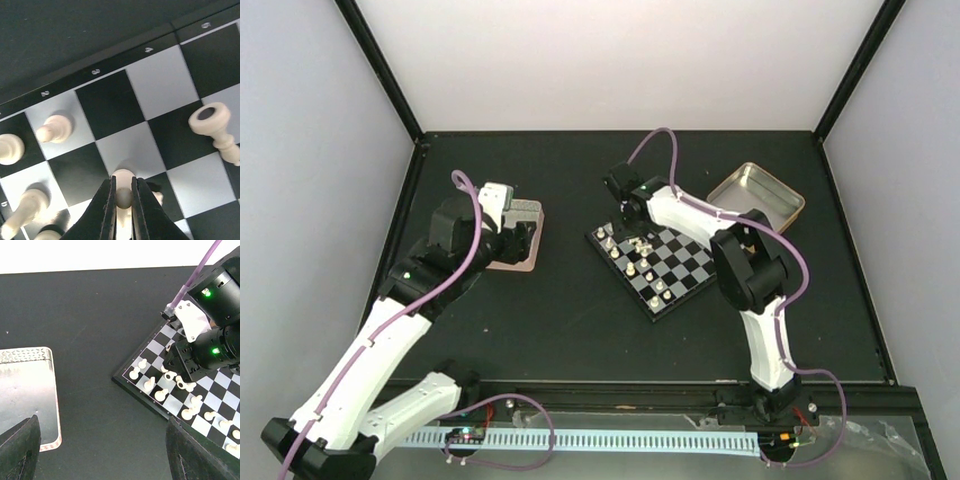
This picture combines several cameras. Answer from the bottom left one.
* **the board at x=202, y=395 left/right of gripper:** right
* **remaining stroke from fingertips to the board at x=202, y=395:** 26 centimeters
